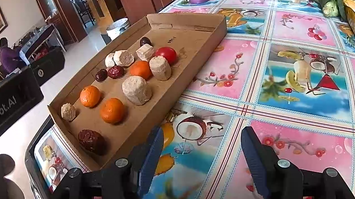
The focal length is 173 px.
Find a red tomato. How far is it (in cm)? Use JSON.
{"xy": [166, 54], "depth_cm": 25.0}
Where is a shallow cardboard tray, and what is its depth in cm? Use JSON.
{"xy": [218, 28], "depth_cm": 26.5}
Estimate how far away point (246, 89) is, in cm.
20.8
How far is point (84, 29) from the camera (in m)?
2.954
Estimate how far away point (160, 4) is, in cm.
140.0
